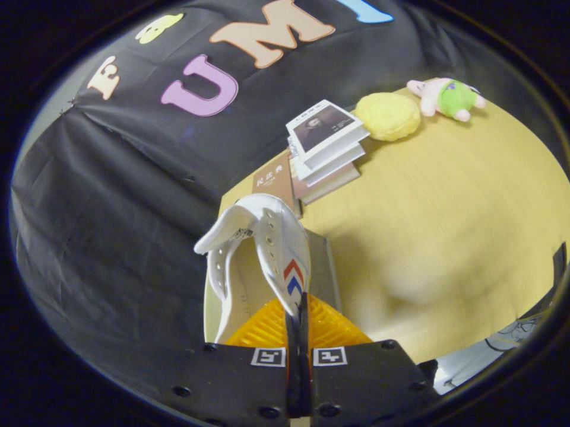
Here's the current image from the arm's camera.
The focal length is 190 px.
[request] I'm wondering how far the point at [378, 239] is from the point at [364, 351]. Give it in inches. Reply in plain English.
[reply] The Euclidean distance from the point at [364, 351] to the point at [378, 239] measures 12.5 in.
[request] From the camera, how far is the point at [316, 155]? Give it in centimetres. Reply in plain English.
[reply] From where the picture was taken, the point at [316, 155] is about 40.4 cm away.
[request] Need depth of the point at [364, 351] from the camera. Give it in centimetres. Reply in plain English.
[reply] Seen from the camera, the point at [364, 351] lies at a depth of 5.8 cm.
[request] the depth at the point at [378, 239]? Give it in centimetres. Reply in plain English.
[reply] The camera is separated from the point at [378, 239] by 34.0 cm.
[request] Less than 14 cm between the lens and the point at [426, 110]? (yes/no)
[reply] no
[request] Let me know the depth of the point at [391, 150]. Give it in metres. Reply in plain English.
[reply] The z-distance from the camera to the point at [391, 150] is 0.401 m.
